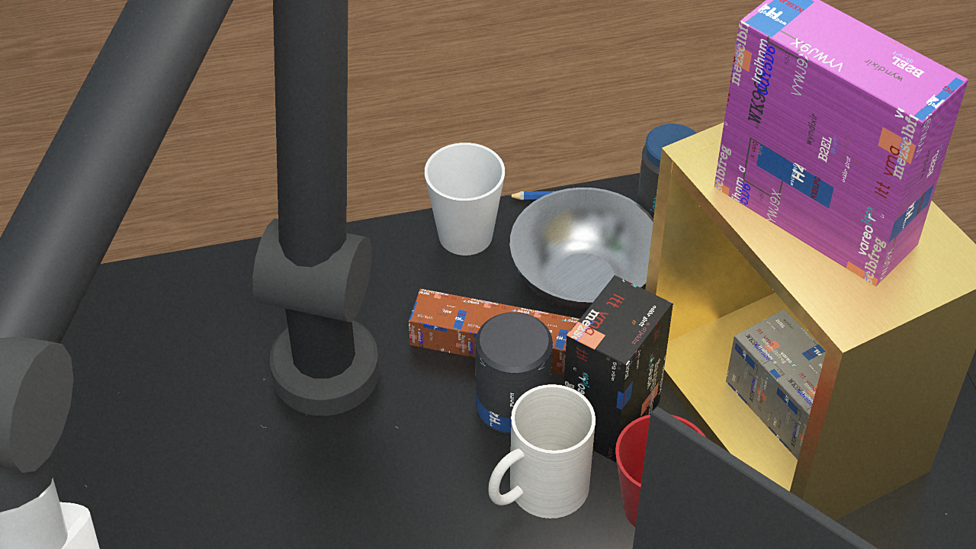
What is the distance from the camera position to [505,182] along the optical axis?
3.110 metres

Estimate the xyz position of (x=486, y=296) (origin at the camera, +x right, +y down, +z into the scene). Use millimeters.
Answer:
(-2, 24, 1726)

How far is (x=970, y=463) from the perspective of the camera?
158.9cm

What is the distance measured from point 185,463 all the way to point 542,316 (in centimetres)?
38.5

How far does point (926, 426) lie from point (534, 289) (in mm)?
417

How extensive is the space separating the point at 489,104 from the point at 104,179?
7.317ft

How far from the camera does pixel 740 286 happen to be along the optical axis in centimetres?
166.2

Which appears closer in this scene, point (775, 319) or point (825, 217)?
point (825, 217)

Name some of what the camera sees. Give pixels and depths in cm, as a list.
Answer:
- bowl [581, 245]: 176.6 cm
- cup [464, 180]: 176.5 cm

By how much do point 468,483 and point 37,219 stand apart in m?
0.649

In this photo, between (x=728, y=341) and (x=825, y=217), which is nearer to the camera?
(x=825, y=217)

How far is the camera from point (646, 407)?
1.598 m

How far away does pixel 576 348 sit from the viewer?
4.912 ft

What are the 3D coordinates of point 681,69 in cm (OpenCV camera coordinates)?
(39.6, -41.9, 331.8)

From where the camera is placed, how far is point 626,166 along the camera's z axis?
3.138 metres

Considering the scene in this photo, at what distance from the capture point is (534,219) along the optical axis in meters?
1.743

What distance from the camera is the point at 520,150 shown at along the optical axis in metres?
3.166

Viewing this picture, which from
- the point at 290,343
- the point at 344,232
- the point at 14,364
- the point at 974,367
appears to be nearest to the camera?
the point at 14,364
